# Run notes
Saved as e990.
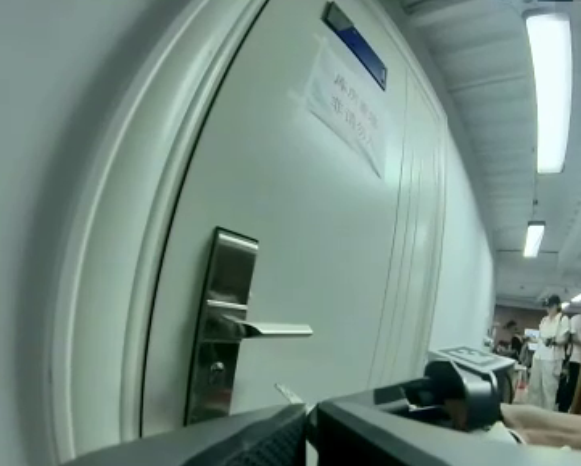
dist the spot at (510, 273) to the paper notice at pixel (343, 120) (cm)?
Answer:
416.1
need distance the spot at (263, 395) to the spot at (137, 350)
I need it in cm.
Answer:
22.0
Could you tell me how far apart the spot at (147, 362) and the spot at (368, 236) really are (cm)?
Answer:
52.2
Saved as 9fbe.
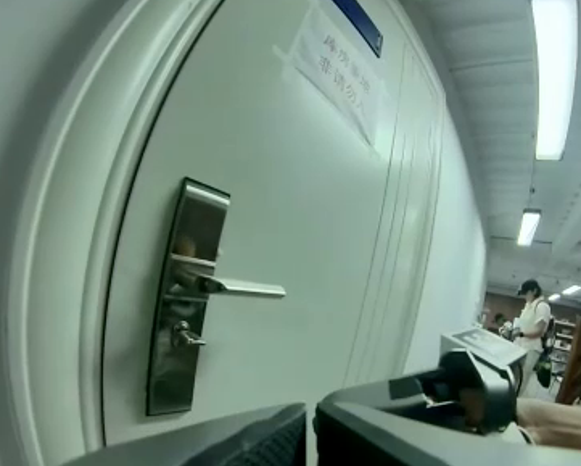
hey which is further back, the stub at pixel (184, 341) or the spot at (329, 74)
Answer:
spot at (329, 74)
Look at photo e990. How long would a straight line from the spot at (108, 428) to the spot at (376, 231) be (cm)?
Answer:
64.2
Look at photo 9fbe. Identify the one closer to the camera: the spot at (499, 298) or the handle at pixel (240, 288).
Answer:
handle at pixel (240, 288)
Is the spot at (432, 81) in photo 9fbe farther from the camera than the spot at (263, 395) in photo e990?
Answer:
yes
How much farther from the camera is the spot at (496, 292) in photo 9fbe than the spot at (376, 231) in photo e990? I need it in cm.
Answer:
270.2
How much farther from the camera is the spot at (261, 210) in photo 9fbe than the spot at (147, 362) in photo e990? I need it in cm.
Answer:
14.6
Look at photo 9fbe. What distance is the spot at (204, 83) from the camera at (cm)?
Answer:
32.6
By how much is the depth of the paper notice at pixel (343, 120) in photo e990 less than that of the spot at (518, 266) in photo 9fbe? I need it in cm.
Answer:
237.0
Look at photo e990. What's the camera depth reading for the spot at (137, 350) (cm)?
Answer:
24.5
